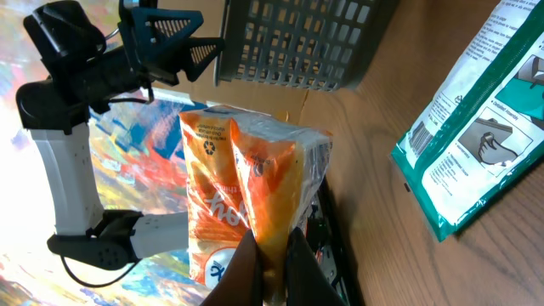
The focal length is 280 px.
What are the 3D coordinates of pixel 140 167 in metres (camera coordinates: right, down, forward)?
(-0.522, 0.062, 1.113)

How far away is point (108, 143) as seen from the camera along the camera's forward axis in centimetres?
107.0

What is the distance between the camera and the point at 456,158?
260 mm

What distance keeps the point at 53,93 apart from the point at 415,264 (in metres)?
0.490

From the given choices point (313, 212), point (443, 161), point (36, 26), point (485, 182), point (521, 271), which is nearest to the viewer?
point (521, 271)

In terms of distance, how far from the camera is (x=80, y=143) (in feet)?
1.343

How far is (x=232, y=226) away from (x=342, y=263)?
0.386 metres

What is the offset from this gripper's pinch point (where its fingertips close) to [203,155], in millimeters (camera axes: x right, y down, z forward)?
(-25, -33, 11)

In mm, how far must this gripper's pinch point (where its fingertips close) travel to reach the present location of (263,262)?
13

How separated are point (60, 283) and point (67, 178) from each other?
1.381 m

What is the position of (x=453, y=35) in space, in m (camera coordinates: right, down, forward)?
(0.213, -0.135, 0.317)

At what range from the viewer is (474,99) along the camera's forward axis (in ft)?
0.825

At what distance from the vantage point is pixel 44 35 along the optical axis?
34.4cm

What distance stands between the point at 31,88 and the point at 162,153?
0.750 m

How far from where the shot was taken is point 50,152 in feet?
1.261

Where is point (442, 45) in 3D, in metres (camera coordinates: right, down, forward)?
(0.210, -0.129, 0.332)

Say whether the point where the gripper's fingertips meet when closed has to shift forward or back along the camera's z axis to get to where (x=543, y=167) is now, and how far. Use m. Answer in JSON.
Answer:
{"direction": "forward", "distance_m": 0.105}

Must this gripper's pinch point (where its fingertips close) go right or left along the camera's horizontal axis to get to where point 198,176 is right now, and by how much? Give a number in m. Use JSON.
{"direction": "left", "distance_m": 0.028}

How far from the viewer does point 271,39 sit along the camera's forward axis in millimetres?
472

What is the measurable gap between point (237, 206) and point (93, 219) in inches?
18.20

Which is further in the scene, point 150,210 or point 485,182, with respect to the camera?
point 150,210

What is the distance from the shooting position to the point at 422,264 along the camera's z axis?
292 millimetres

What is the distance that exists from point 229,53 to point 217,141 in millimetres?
409

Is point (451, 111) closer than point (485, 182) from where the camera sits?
No

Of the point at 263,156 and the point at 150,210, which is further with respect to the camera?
the point at 150,210

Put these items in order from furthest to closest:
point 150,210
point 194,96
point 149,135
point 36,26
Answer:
point 150,210, point 149,135, point 194,96, point 36,26

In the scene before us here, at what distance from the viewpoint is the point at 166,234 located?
454 millimetres
